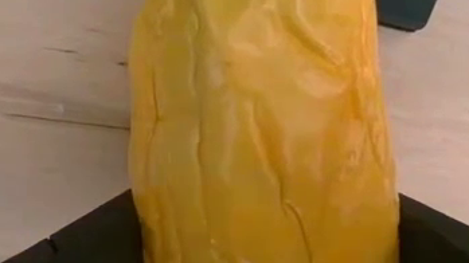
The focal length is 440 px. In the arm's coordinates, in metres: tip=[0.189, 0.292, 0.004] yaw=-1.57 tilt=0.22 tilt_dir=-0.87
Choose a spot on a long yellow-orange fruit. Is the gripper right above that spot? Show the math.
Long yellow-orange fruit: pixel (262, 172)
Where the gripper would land: (268, 203)
Gap right in the picture ~ -0.010 m
Gap up in the picture ~ 0.018 m
Picture right, in the arm's axes = (cos(yaw), sin(yaw)) = (cos(-1.57), sin(-1.57)) = (0.001, -1.000)
Picture up, in the arm's axes = (-sin(yaw), cos(yaw)) = (1.000, 0.001)
Move = gap right * picture right + gap up * picture up = -0.010 * (0.001, -1.000) + 0.018 * (1.000, 0.001) = (0.018, 0.010) m
New position = tip + move = (0.189, 0.292) + (0.018, 0.010) = (0.207, 0.302) m
Distance to move = sqrt(0.018**2 + 0.010**2) = 0.021 m
Lined up (within 0.02 m)? 0.021 >= 0.02, so no
